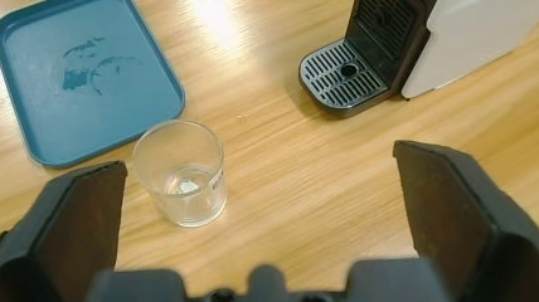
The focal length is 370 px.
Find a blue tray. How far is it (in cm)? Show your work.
Pixel: (90, 78)
Endpoints: (11, 100), (155, 43)
Apparent size = √((155 - 11)² + (100 - 43)²) = 155 px
Actual size ≈ 17.2 cm
Depth = focal length × actual size / apparent size = 370 × 17.2 / 155 = 41.1 cm
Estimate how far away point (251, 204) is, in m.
0.371
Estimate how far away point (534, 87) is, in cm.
43.0
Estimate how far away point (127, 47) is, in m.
0.449
